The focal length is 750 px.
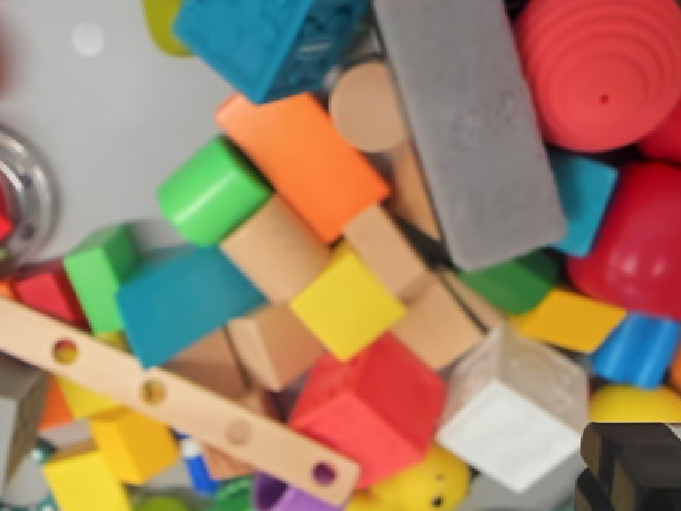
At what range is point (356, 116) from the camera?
14.04 inches

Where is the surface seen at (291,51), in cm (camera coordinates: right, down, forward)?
(-2.0, -8.5, 31.1)

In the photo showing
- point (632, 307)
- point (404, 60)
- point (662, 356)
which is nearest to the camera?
point (404, 60)

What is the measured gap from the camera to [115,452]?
421 mm

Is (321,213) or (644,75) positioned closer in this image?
(644,75)

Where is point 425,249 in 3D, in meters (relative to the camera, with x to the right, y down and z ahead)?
(0.046, -0.003, 0.414)

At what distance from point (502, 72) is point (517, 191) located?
0.05 meters

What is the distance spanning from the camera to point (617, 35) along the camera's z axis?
323 mm

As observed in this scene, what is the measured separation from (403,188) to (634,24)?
131 millimetres

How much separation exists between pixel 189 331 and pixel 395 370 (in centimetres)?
11.1

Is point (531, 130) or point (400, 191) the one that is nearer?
point (531, 130)

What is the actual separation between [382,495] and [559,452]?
4.07 inches

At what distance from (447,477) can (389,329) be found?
0.09 meters

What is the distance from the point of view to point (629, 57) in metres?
0.32

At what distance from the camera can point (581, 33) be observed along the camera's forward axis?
32.4 cm

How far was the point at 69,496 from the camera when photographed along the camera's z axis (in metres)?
0.44

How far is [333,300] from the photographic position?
15.23 inches

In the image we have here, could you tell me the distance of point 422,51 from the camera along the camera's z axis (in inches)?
12.60

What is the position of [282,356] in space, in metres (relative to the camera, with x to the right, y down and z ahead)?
(-0.033, 0.057, 0.421)

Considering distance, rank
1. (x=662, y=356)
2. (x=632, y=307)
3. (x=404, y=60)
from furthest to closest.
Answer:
(x=662, y=356) → (x=632, y=307) → (x=404, y=60)

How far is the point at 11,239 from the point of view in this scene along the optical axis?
402 mm

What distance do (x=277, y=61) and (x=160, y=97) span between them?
4.24 inches
